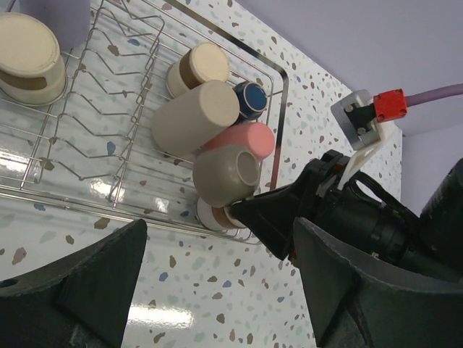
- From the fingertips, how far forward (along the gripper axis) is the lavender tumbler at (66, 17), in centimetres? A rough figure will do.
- 27 centimetres.
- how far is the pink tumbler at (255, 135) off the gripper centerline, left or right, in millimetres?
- Right: 37 millimetres.
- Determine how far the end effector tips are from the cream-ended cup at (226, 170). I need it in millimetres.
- 140 millimetres.
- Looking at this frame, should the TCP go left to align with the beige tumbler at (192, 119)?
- Yes.
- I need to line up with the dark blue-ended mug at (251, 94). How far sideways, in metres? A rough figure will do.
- Right: 0.03 metres.
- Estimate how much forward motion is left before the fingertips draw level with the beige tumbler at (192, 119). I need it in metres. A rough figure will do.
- 0.21 metres.
